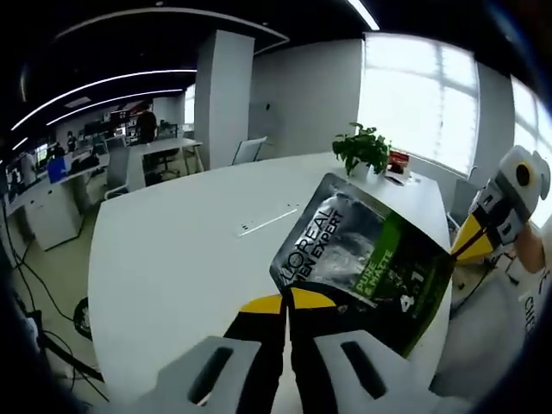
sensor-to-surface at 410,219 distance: 62.3 cm
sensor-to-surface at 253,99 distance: 319.9 cm
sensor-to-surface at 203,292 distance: 30.2 cm
